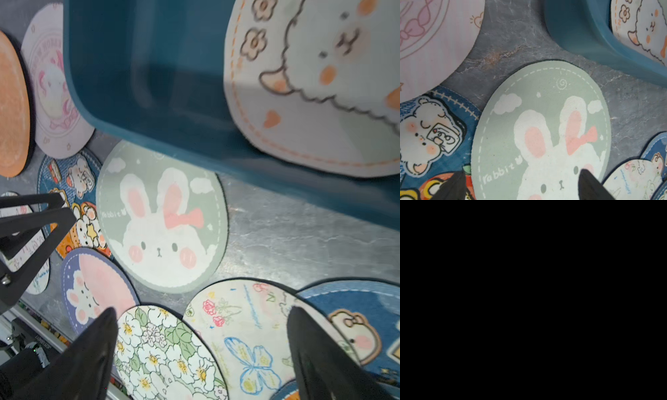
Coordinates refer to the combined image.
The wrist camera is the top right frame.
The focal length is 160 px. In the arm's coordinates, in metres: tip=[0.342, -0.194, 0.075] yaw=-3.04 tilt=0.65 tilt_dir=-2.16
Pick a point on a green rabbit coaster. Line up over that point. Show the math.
Green rabbit coaster: pixel (540, 144)
Going straight down, the gripper lands at: (490, 149)
Error right in the image ≈ 0.053 m
Error up in the image ≈ -0.002 m
Image right, in the arm's axes = (cos(yaw), sin(yaw)) = (cos(-3.04), sin(-3.04)) = (-0.995, -0.101)
Image up, in the arm's axes = (-sin(yaw), cos(yaw)) = (0.101, -0.995)
Move = error right × image right + error up × image up = 0.053 × (-0.995, -0.101) + (-0.002) × (0.101, -0.995) = (-0.053, -0.003) m
Goal = tip + move = (0.342, -0.194) + (-0.053, -0.003) = (0.289, -0.197) m
Length of the move = √((-0.053)² + (-0.003)²) = 0.053 m
Lined up to begin with (within 0.02 m)? 0.053 ≥ 0.02, so no
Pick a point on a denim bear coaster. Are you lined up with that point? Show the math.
Denim bear coaster: pixel (407, 131)
Going straight down, the gripper lands at: (490, 149)
Error right in the image ≈ -0.065 m
Error up in the image ≈ 0.022 m
Image right, in the arm's axes = (cos(yaw), sin(yaw)) = (cos(-3.04), sin(-3.04)) = (-0.995, -0.101)
Image up, in the arm's axes = (-sin(yaw), cos(yaw)) = (0.101, -0.995)
Move = error right × image right + error up × image up = -0.065 × (-0.995, -0.101) + 0.022 × (0.101, -0.995) = (0.067, -0.015) m
Goal = tip + move = (0.342, -0.194) + (0.067, -0.015) = (0.409, -0.209) m
Length of the move = √(0.067² + (-0.015)²) = 0.069 m
Lined up (within 0.02 m)? 0.069 ≥ 0.02, so no
